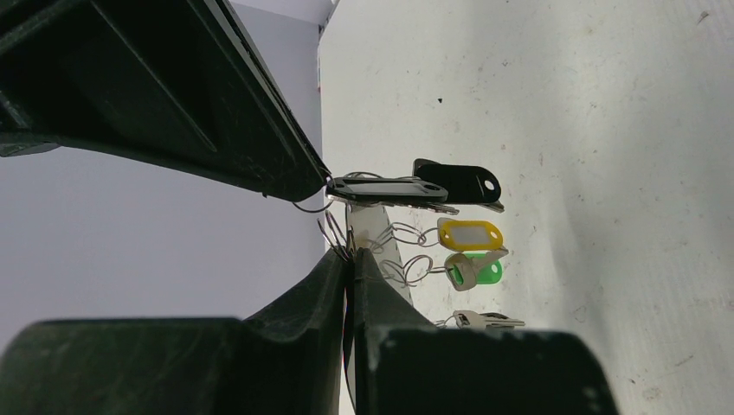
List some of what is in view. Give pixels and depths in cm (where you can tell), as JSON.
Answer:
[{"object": "hoop", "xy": [338, 237]}, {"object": "plain key", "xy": [486, 321]}, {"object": "dark-tagged key", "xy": [388, 188], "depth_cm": 16.3}]

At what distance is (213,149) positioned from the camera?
0.12 metres

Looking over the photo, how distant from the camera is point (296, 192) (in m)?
0.13

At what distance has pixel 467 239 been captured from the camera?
0.712 ft

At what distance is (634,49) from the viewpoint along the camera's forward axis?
24.0cm

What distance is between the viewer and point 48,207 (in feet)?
2.02

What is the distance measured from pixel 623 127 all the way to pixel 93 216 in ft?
2.49

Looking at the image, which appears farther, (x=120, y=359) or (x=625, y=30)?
(x=625, y=30)

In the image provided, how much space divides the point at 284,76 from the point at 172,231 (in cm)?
43.4

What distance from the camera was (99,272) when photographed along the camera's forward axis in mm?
632

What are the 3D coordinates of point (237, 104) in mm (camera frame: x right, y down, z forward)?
(-39, -33, 114)

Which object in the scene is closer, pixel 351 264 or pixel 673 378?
pixel 351 264

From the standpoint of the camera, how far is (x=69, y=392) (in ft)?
0.10

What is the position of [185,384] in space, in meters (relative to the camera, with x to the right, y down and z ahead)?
(-0.015, 0.014, 0.030)

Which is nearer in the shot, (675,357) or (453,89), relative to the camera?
(675,357)

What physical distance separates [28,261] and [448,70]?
696 mm

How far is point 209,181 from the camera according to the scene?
0.75m

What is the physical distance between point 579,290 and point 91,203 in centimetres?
74.1
